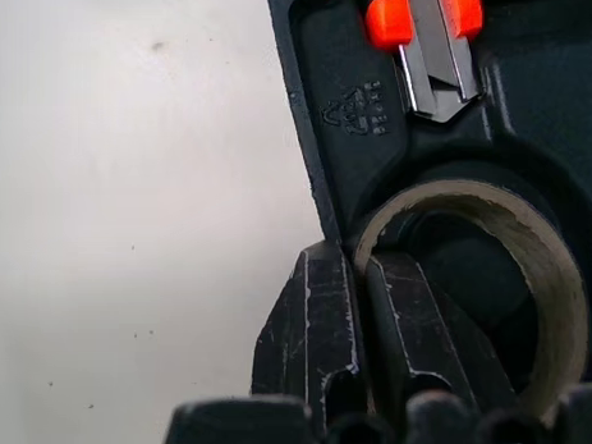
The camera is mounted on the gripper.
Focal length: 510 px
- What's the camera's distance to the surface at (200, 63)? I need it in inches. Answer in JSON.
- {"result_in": 5.8}
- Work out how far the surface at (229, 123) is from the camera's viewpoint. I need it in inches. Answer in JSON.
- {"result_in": 5.7}
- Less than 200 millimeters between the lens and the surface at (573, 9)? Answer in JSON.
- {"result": true}
